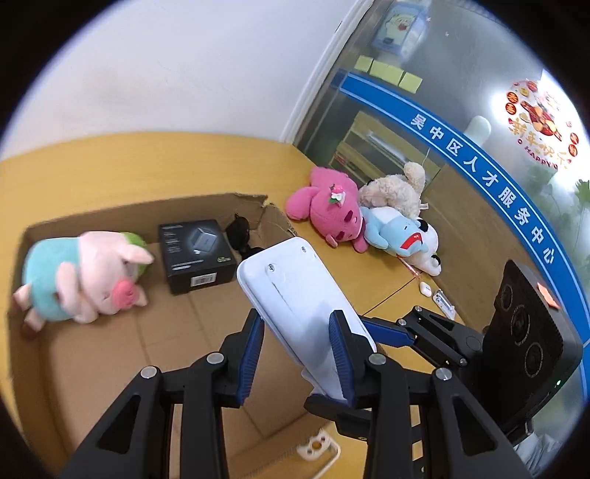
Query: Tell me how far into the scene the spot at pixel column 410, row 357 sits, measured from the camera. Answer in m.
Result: 0.396
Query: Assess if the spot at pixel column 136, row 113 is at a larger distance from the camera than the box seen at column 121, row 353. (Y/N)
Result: Y.
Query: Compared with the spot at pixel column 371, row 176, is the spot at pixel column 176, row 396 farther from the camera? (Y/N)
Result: N.
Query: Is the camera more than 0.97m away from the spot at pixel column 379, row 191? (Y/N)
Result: N.
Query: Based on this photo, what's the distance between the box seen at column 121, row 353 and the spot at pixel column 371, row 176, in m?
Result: 0.886
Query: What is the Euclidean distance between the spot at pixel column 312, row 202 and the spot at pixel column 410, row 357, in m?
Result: 0.415
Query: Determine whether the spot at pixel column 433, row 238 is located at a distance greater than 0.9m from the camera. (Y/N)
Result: N.
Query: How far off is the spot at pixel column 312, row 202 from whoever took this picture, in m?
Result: 0.525
